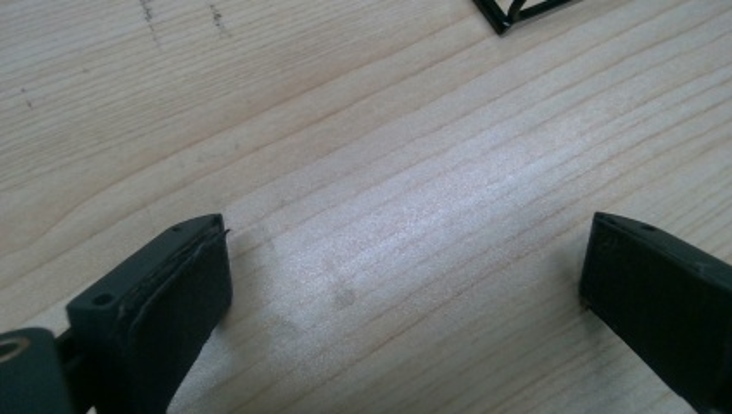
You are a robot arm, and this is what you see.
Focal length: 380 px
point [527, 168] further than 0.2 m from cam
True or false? false
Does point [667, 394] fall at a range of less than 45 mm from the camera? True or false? false
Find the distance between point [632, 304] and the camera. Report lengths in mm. 71
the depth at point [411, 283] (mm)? 101
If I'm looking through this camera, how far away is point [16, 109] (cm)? 11.8
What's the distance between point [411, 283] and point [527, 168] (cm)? 4.8
